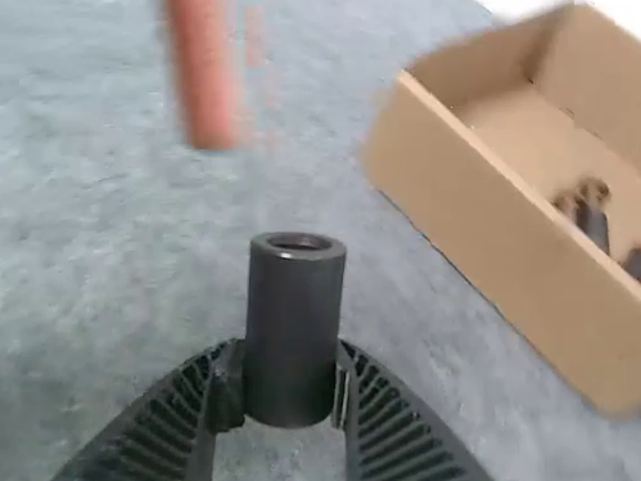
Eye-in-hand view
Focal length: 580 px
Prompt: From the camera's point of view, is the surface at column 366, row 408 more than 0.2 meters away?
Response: No.

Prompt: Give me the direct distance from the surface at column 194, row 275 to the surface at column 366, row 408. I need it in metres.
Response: ~0.178 meters.

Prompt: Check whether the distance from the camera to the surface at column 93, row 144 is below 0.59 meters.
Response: Yes.

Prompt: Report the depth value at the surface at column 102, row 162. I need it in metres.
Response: ~0.292 meters.

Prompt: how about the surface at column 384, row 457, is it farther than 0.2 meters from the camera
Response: No.

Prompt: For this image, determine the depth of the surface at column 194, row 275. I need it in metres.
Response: ~0.270 meters.

